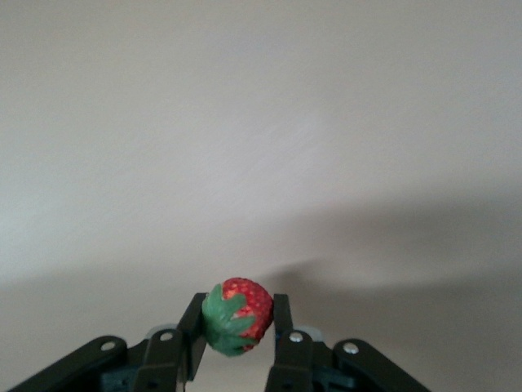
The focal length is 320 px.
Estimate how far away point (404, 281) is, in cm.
19.3
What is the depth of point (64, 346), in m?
0.258
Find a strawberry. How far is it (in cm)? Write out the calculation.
Location: (238, 308)
Edge pixels: (213, 348), (256, 283)
Size in pixels = √((256 − 213)² + (348 − 283)²) = 78 px
Physical size ≈ 3.2 cm
Depth = focal length × physical size ÷ size in pixels = 320 × 3.2 ÷ 78 = 13.1 cm
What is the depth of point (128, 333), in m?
0.242
